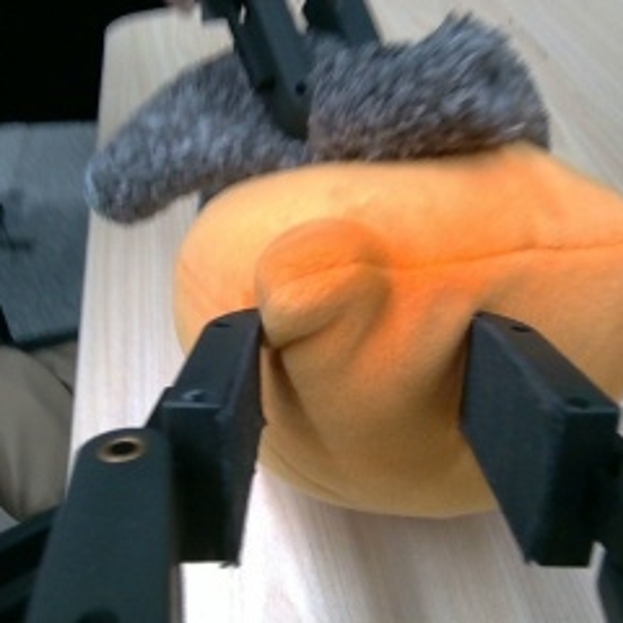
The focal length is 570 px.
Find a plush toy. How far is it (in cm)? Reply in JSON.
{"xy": [434, 299], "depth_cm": 10.2}
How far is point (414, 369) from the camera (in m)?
0.101
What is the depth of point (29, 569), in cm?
6.4
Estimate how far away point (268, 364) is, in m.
0.106
